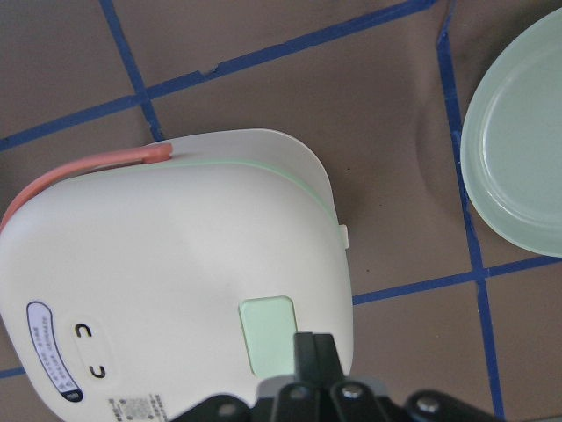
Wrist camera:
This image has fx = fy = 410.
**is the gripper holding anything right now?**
it doesn't look like it's holding anything, though its tips are in front of the white appliance.

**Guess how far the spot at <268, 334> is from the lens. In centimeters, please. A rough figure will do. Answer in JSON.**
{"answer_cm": 19}

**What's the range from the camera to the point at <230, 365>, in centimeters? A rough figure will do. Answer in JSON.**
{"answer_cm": 20}

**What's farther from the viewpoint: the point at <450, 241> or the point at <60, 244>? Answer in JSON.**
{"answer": "point at <450, 241>"}

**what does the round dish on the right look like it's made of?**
it looks like it's made of plastic.

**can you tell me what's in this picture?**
a white rounded appliance with a reddish handle and a pale green round dish sit on a brown surface marked with a grid of blue lines, with a black gripper at the bottom edge.

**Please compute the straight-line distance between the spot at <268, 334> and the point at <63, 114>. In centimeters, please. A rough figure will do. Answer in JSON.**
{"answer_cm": 28}

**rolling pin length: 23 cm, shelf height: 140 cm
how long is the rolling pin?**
23 cm

